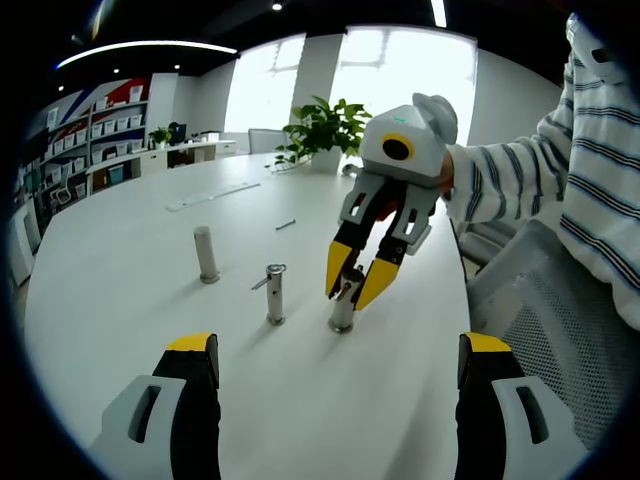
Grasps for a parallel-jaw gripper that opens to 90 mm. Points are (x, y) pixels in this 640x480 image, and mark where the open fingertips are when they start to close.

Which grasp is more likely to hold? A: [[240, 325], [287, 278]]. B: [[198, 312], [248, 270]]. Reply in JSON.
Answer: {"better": "A", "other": "misses"}

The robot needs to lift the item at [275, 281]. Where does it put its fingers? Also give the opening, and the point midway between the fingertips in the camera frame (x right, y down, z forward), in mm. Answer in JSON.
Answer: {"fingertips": [[245, 293], [299, 303]], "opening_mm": 50, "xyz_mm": [-55, 47, 176]}

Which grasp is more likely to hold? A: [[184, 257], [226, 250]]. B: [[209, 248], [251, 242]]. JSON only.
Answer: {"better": "A", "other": "finger_hits_object"}

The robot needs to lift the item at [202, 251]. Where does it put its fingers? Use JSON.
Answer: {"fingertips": [[188, 257], [221, 251]]}

